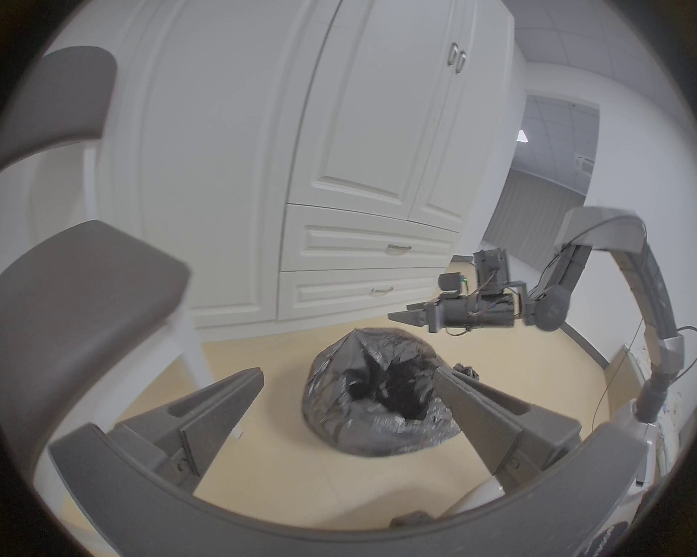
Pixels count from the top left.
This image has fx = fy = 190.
Query: Let me know the depth of the spot at pixel <211, 257>. Tell me briefly.
Result: 0.39 metres.
Query: Please identify which of the spot at pixel <385, 420> and the spot at pixel <357, 182> is nearest the camera. Tell me briefly.
Result: That would be the spot at pixel <385, 420>.
Query: The spot at pixel <227, 272> is how far from the spot at pixel <357, 182>? Tell me briefly.
Result: Approximately 0.40 metres.
Query: Estimate the distance from the camera to the spot at pixel <227, 272>. Tell me briefly.
Result: 0.42 metres from the camera.
Query: In this picture, how far from the camera is the spot at pixel <331, 400>? Tell me briefly.
Result: That's 0.26 metres.
Query: At what distance from the camera does the spot at pixel <276, 310> appear? Tell me briefly.
Result: The depth is 0.56 metres.
